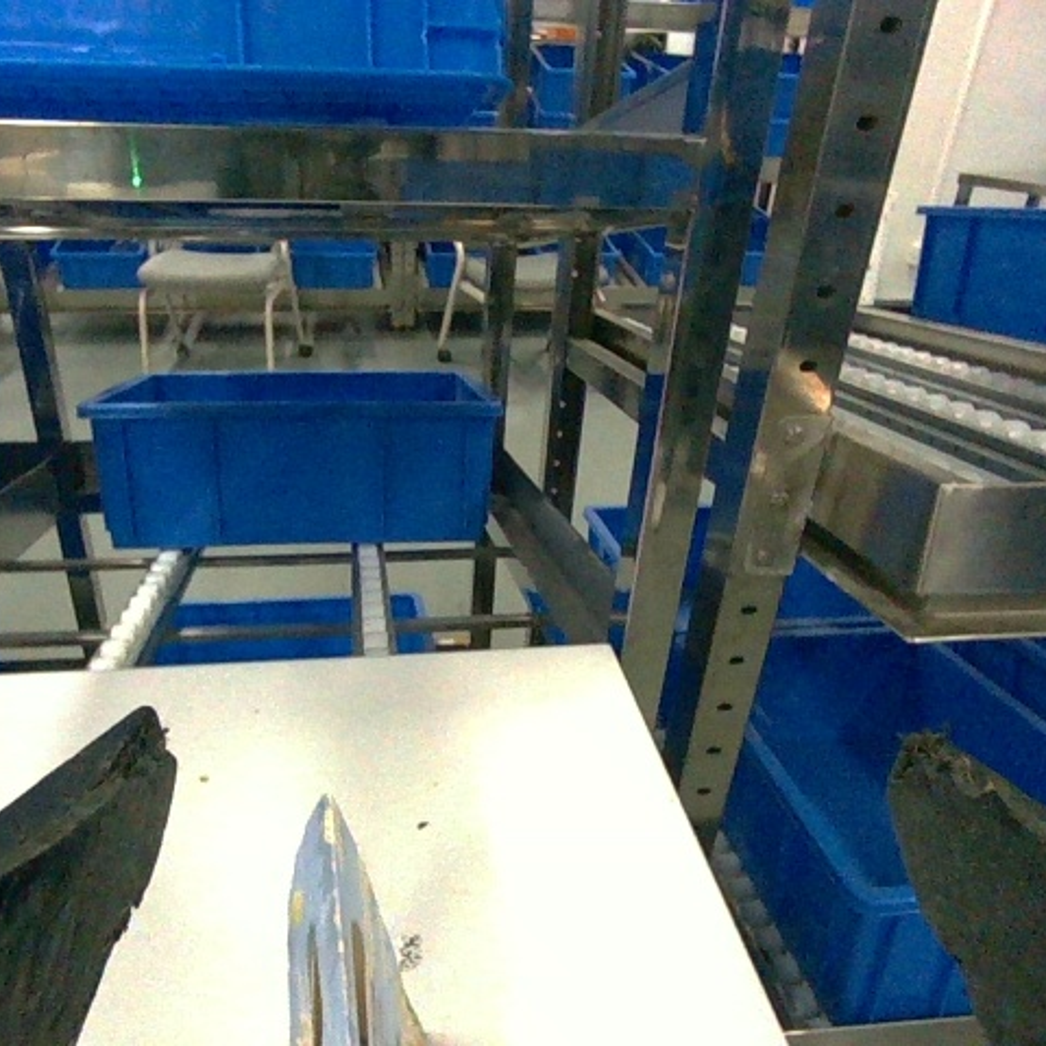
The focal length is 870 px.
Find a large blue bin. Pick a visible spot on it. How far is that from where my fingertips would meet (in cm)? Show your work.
Where the fingertips would meet: at (529, 734), depth ≈ 10.1 cm
Large blue bin: at (210, 458), depth ≈ 99.2 cm
Ahead = object depth - fingertip depth = 99.2 - 10.1 = 89.1 cm
Right of the fingertips ≈ -28.4 cm
Down from the fingertips ≈ -11.3 cm
Total distance = √(ahead² + right² + down²) = √(89.1² + (-28.4)² + (-11.3)²) = 94.2 cm
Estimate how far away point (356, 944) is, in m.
0.265
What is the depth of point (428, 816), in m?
0.488
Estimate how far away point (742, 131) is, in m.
0.483
